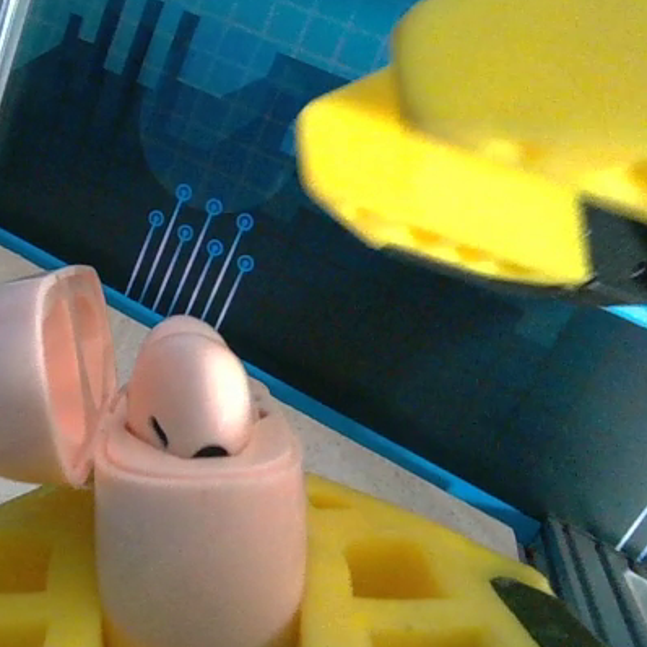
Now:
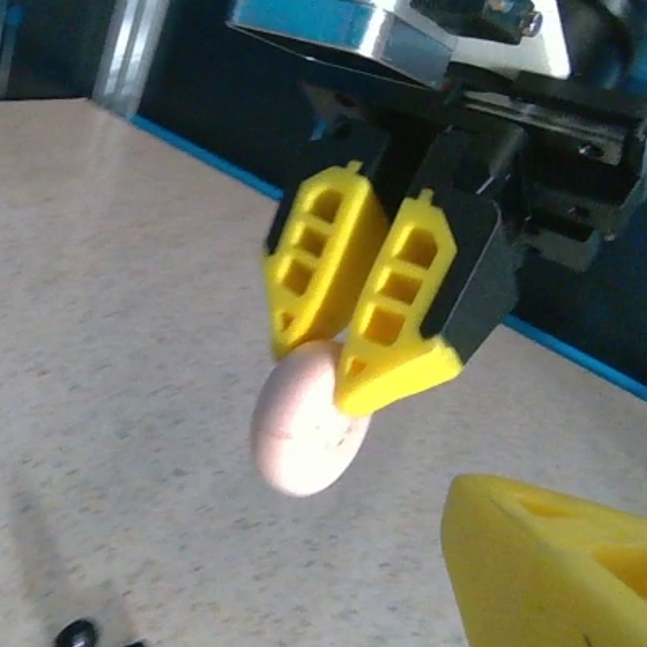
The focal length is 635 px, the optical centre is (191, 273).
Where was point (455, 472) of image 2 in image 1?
hidden
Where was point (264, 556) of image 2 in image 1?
out of view
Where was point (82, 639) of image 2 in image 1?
out of view
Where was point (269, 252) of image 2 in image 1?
moved
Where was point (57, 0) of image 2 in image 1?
out of view
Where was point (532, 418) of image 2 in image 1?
hidden
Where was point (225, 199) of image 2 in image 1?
hidden
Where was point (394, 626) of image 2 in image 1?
out of view
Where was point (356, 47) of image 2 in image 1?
moved
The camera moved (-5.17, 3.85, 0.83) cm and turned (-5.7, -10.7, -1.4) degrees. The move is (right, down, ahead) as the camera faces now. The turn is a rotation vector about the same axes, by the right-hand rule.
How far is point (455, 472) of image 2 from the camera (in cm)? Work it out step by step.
In image 1: hidden, so can't triangulate
Estimated depth ≈ 35.5 cm
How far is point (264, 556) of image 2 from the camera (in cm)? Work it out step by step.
In image 1: out of view, so can't triangulate
Estimated depth ≈ 26.3 cm
